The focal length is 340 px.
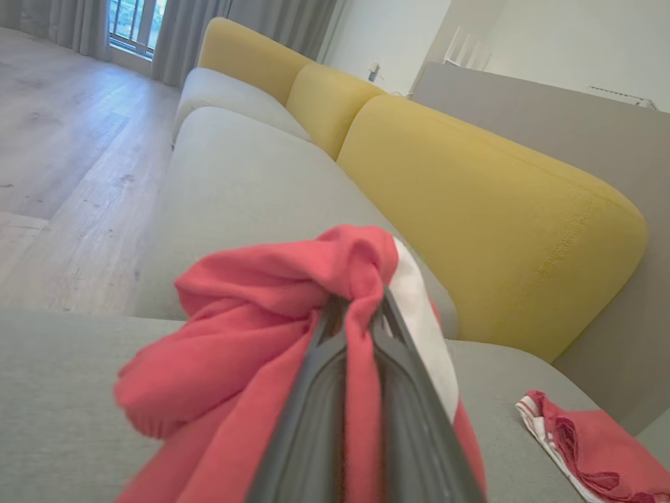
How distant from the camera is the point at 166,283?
472mm

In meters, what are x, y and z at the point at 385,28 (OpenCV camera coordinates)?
(0.312, -1.363, 2.109)

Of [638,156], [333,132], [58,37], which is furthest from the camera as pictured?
[58,37]

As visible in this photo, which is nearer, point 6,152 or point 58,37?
point 6,152

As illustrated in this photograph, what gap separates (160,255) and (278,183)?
0.343 metres

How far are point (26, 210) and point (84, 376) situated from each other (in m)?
0.981

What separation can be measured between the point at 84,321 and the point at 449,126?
982 mm

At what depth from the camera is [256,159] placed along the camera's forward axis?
0.877 meters

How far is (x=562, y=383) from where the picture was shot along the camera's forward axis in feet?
1.756

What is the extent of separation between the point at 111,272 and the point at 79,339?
703 millimetres

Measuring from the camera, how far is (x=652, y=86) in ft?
3.214

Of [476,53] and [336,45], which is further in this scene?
[336,45]

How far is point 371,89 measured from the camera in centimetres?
154.5

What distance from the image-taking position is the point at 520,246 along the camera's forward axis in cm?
65.5

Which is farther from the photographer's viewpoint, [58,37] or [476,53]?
[58,37]

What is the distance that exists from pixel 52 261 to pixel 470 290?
970 millimetres

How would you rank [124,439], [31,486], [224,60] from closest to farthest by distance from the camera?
[31,486] → [124,439] → [224,60]

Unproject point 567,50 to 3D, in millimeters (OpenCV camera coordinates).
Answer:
(907, -787, 1272)

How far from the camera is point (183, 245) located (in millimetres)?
503

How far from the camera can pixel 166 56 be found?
294.0cm

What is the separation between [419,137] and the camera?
41.34 inches

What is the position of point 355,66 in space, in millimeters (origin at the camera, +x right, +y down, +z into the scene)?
(147, -1288, 2410)

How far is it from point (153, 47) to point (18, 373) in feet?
11.505
